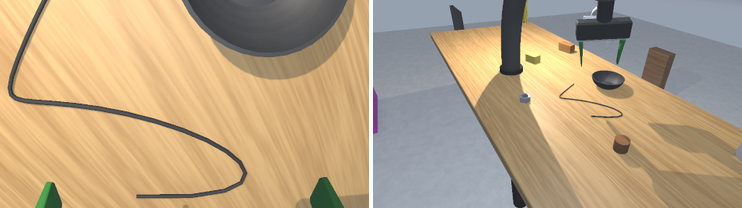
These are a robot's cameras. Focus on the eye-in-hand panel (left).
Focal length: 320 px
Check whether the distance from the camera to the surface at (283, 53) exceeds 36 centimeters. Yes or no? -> no
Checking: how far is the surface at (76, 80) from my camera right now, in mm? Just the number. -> 218
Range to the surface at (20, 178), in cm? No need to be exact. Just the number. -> 24
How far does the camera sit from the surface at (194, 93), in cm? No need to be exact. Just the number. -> 24
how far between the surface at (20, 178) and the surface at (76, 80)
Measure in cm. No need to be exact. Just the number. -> 11
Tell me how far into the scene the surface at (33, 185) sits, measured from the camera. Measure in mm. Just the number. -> 249
